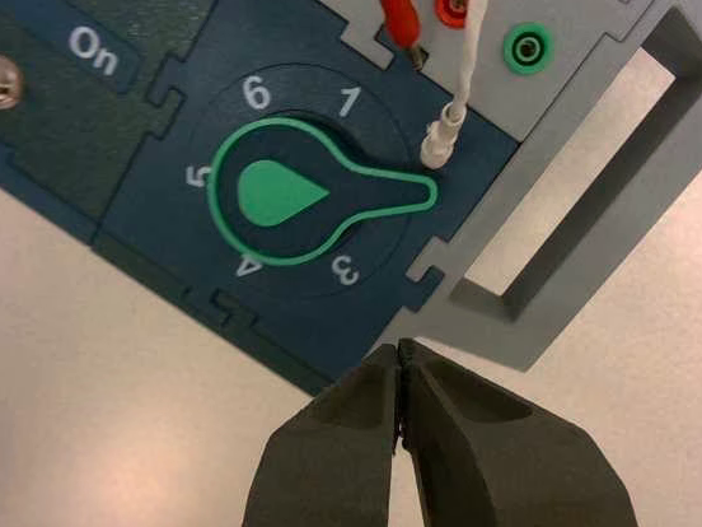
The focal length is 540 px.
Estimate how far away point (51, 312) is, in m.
0.293
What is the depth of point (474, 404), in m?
0.096
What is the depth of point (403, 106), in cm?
16.1
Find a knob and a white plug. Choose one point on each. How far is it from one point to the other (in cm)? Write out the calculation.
Knob: pixel (290, 194), depth: about 15.1 cm
White plug: pixel (441, 138), depth: about 14.4 cm
Gap in the image plane: about 4.3 cm
Depth gap = 15.1 - 14.4 = 0.7 cm
Total distance = sqrt(gap in the image plane^2 + depth gap^2) = sqrt(4.3^2 + 0.7^2) = 4.4 cm
